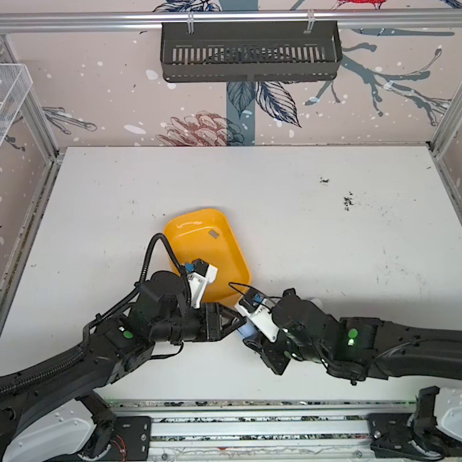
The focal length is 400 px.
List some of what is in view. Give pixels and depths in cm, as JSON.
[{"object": "black hanging wire basket", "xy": [249, 52], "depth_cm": 105.8}]
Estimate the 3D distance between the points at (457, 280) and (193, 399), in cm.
66.3
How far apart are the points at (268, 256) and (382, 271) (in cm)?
27.5
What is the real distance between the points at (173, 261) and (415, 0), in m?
0.803
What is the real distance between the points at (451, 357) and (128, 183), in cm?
89.1
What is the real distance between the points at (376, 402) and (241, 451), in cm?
28.7
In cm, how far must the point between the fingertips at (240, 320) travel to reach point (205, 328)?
10.7
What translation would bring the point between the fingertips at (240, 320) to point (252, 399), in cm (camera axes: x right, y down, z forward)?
2.4, 16.7, 2.5
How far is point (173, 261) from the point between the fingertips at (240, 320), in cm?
17.5
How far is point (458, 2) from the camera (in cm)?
93.7
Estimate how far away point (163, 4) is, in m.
0.951
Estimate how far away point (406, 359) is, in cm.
53.5
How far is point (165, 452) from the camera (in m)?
0.738
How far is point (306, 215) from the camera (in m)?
1.085
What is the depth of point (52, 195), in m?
1.137
